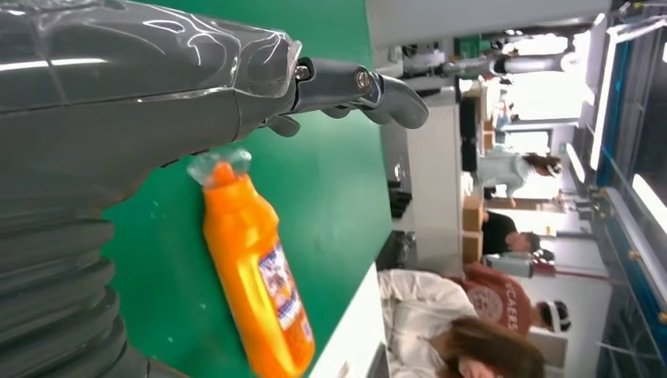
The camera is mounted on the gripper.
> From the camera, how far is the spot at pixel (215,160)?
~0.356 m
